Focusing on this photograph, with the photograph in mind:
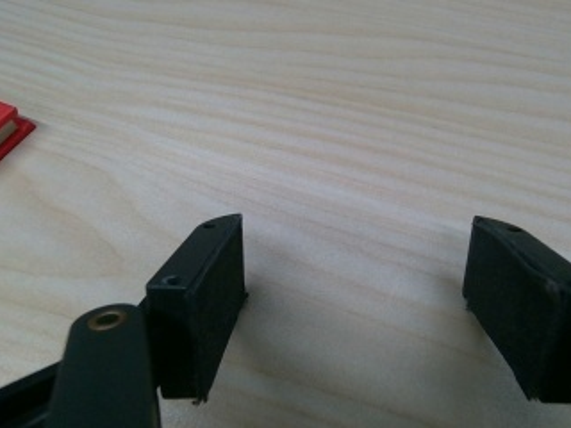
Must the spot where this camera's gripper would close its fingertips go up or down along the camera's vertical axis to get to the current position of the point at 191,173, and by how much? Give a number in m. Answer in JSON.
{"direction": "up", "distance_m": 0.020}

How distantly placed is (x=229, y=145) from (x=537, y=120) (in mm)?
111

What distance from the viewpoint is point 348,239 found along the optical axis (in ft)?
0.374

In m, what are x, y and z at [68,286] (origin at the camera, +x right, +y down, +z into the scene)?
(-0.060, 0.020, 0.113)

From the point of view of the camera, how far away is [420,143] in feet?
0.429

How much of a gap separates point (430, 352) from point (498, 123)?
87 millimetres

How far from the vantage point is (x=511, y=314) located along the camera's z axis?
7.1 cm

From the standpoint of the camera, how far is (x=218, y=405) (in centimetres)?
9.4

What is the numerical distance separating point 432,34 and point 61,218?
157mm

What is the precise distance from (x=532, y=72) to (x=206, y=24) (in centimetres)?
13.8

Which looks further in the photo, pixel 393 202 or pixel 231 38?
pixel 231 38

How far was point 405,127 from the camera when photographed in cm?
13.5

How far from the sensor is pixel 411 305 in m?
0.102

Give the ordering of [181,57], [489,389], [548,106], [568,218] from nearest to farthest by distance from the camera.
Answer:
1. [489,389]
2. [568,218]
3. [548,106]
4. [181,57]

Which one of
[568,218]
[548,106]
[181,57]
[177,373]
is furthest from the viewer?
[181,57]

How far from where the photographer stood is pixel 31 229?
0.124 m

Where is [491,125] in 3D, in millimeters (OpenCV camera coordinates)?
(74, -32, 133)

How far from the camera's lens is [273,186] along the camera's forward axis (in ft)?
0.413

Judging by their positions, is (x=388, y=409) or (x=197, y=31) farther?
(x=197, y=31)

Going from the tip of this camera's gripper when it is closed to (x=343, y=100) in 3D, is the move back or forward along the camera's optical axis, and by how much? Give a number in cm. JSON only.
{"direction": "forward", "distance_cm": 3.2}

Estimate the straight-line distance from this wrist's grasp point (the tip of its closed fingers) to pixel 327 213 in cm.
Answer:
1.2

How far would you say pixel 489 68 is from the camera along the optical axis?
0.485ft

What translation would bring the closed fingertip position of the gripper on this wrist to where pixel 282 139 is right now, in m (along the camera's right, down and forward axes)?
(-0.019, -0.032, 0.024)

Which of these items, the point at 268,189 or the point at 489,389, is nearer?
the point at 489,389

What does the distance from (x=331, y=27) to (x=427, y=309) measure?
4.99 inches

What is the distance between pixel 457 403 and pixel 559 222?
6.4 centimetres

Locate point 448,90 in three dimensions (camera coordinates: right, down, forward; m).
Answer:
(0.063, -0.047, 0.143)
